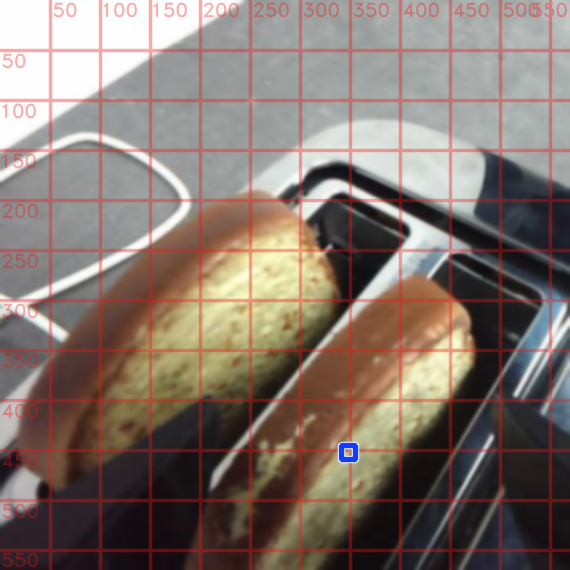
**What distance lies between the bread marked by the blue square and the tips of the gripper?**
11 millimeters.

